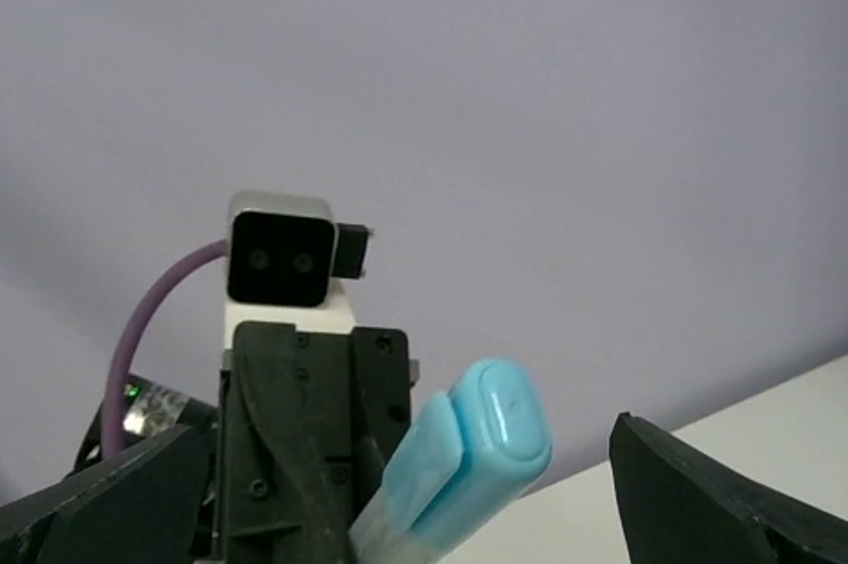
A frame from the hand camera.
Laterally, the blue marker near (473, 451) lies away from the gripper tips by 1 cm right.
